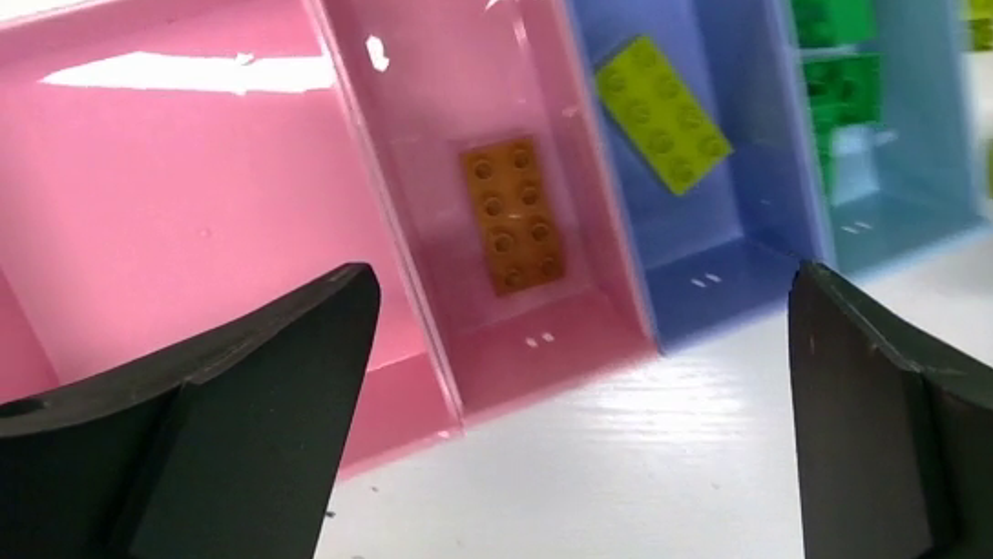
What is the true length of the yellow-green lego at (647, 97), not its size in pixels? Give it in millimeters. Answer in a sentence. -> The true length of the yellow-green lego at (647, 97), not its pixel size, is 63 millimetres.
Teleop here, how wide is the yellow-green lego at (647, 97) so I can set the jaws? Give it in millimeters. Answer in a sentence. -> The real-world width of the yellow-green lego at (647, 97) is close to 32 millimetres.
I'm wondering how far the adjoining pink bin at (440, 0) is from the yellow-green lego at (647, 97). Give it in millimeters. Answer in a sentence. -> The distance of the yellow-green lego at (647, 97) from the adjoining pink bin at (440, 0) is about 92 millimetres.
